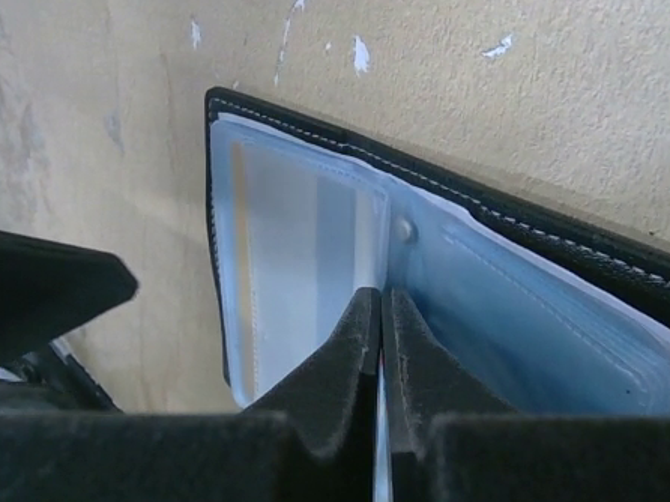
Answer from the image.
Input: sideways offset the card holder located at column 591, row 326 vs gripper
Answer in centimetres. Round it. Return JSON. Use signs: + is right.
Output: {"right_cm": 3}
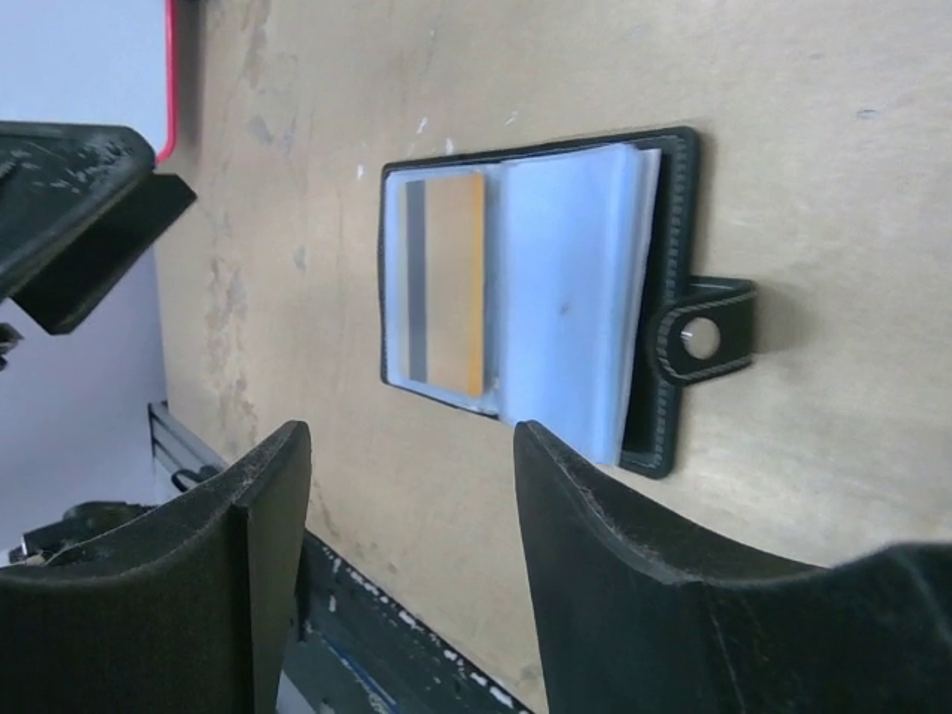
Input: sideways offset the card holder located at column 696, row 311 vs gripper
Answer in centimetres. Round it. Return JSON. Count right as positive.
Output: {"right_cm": 7}
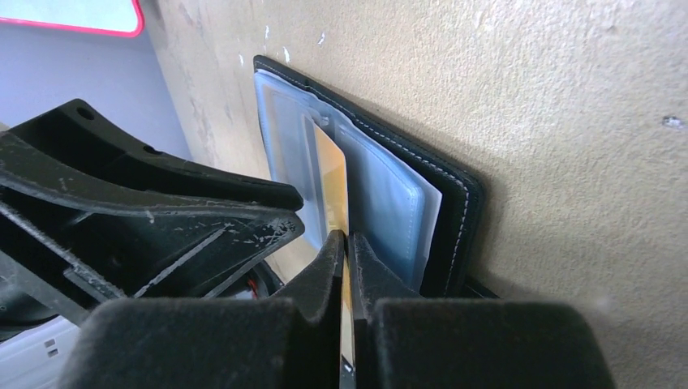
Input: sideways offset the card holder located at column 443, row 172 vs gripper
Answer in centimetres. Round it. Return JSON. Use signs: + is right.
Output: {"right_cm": 3}
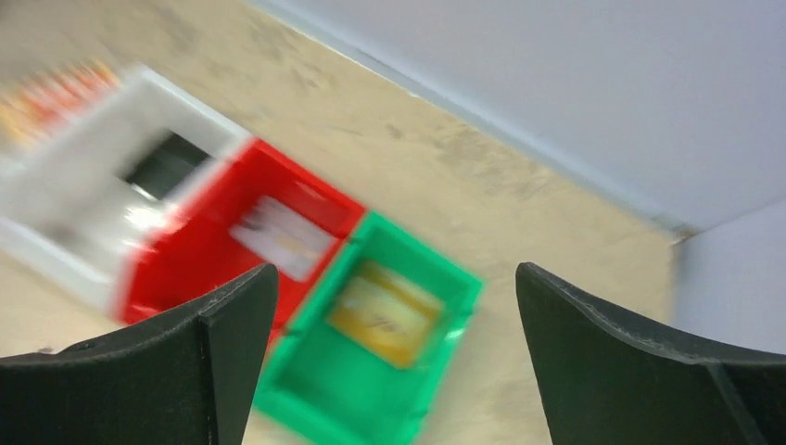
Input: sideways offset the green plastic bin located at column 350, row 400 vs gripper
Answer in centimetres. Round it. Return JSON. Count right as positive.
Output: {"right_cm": -4}
